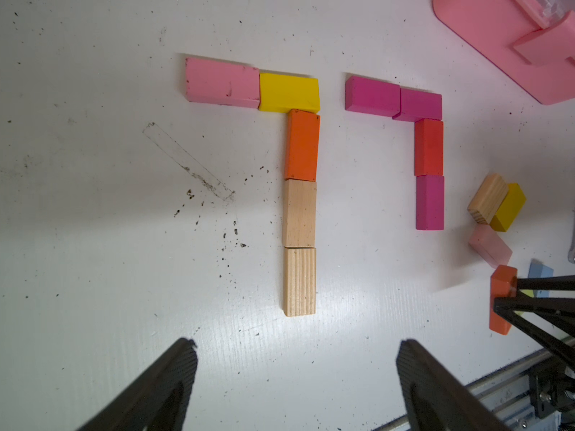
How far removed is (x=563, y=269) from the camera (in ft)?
1.187

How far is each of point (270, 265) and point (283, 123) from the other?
0.423 feet

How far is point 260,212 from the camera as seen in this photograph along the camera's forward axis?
9.01 inches

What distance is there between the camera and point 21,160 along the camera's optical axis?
0.595 feet

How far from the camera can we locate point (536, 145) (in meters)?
0.339

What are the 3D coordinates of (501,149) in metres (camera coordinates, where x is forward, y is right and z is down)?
(0.319, 0.297, -0.086)

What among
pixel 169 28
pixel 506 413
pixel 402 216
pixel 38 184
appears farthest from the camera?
pixel 506 413

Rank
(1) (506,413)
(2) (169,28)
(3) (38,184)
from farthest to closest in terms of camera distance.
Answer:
(1) (506,413), (2) (169,28), (3) (38,184)

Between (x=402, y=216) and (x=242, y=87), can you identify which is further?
(x=402, y=216)

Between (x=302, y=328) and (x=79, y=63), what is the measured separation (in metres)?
0.281

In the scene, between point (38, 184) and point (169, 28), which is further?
point (169, 28)

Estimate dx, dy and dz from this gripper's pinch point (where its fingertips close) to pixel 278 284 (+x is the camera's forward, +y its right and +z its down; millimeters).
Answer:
(139, -13, 13)

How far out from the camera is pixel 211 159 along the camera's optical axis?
216 millimetres

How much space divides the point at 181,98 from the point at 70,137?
85mm

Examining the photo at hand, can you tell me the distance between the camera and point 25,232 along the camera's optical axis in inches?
7.19

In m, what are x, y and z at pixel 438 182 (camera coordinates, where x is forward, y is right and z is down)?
(0.270, 0.175, -0.035)

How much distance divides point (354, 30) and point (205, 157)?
20.4cm

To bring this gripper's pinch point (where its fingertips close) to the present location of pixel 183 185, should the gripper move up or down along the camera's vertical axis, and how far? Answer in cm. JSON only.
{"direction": "up", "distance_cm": 7.4}

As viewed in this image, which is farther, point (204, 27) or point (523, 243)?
point (523, 243)

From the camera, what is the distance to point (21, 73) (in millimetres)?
181

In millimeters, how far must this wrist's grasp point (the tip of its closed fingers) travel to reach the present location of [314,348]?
171

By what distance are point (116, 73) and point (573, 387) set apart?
681mm

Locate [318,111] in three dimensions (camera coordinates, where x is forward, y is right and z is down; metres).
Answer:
(0.229, 0.030, -0.094)

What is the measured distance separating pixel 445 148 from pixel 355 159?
13.1 cm

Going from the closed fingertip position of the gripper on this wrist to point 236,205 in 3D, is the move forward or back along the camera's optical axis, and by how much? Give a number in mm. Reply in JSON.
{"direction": "forward", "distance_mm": 127}

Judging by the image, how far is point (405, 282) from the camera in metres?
0.277

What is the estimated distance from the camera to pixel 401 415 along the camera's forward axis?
0.277 meters
